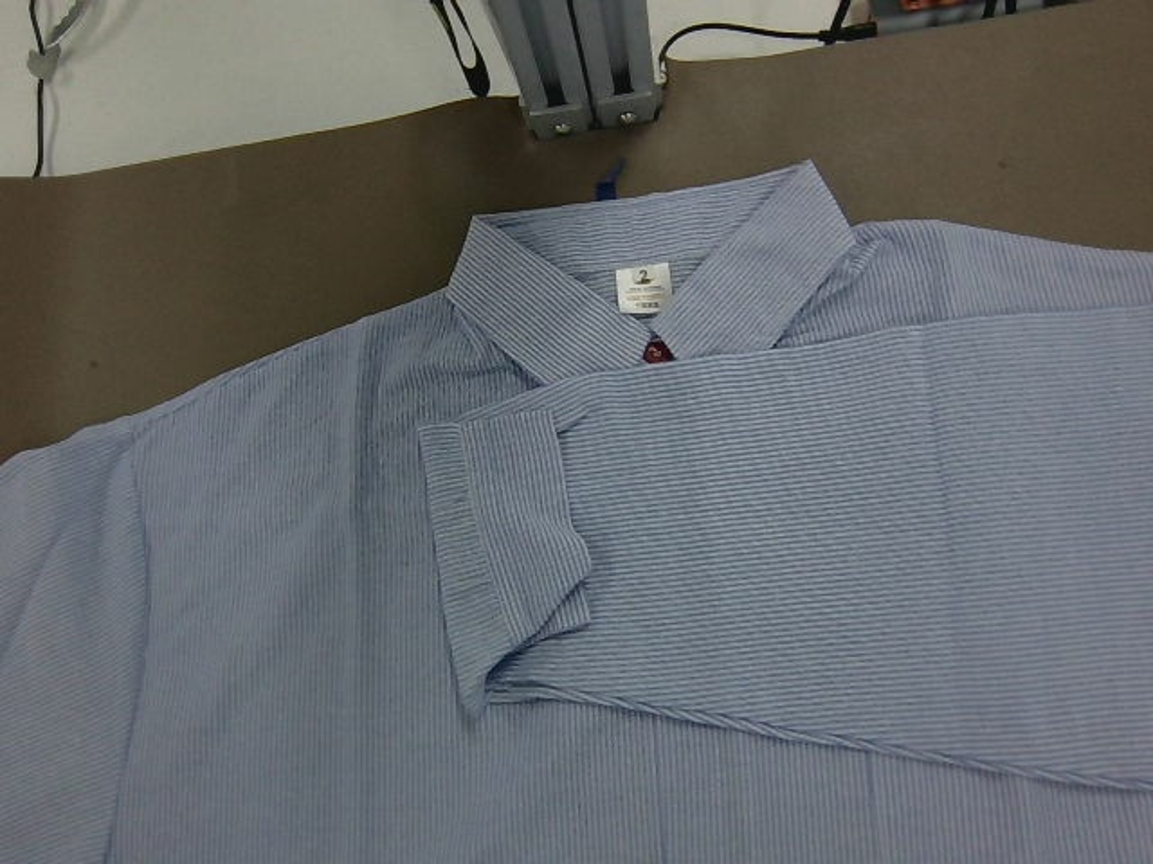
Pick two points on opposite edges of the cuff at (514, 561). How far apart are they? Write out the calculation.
True size: about 6.7 cm
Edges: (440, 573), (586, 551)
Size in the image = sqrt((586 - 440)^2 + (573 - 551)^2) = 148 px
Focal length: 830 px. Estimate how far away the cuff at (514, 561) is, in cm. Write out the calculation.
Depth = focal length * true size / size in the image = 830 * 6.7 / 148 = 37.6 cm
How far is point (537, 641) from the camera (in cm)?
36.8
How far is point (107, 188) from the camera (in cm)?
46.5
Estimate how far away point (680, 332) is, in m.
0.39
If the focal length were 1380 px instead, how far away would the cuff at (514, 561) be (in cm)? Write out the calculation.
Depth = focal length * true size / size in the image = 1380 * 6.7 / 148 = 62.5 cm
